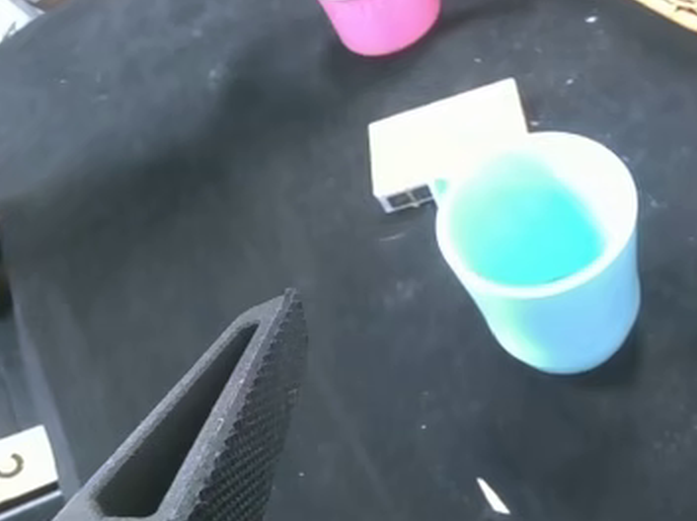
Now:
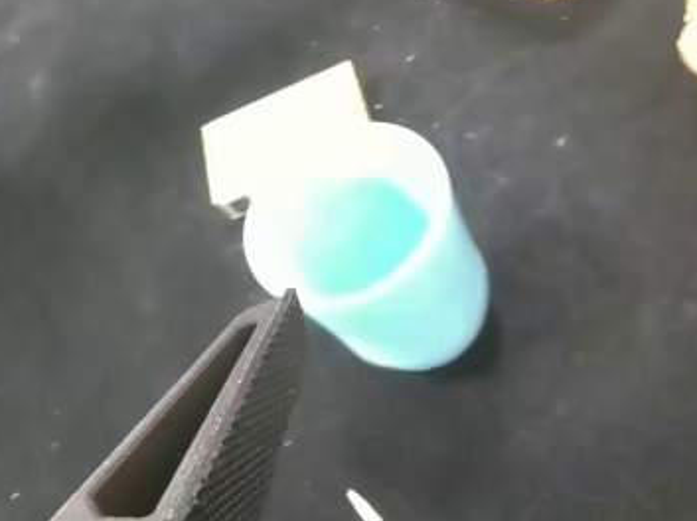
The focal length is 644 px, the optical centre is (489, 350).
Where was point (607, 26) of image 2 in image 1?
out of view
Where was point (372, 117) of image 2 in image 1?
[530, 131]
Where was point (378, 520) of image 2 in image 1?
[505, 511]
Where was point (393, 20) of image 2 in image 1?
[557, 46]
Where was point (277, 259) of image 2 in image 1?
[461, 249]
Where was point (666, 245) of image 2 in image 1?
out of view
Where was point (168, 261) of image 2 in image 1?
[323, 245]
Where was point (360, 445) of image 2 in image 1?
[495, 437]
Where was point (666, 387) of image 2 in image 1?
out of view
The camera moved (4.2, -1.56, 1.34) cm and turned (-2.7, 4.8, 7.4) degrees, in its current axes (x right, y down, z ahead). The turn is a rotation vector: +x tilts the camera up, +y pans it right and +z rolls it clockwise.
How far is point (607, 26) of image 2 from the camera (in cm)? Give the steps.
In image 1: out of view, so can't triangulate
Depth ≈ 35.5 cm
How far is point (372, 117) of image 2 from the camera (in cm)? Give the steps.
In image 1: (530, 131)
Lens distortion: small
With the camera's turn undone = (530, 131) rotated by (2.7, -4.8, -7.4) degrees = (445, 97)
Disparity in x = 445 - 372 = 73 px
Pixels from centre = 445 - 489 = -44 px
Depth = (focal length · move right - pixels from centre · move ahead) / disparity = (644 · 4.2 - (-44) · 1.34) / 73 = (2704.8 - (-58.96)) / 73 = 2763.76 / 73 = 37.9 cm
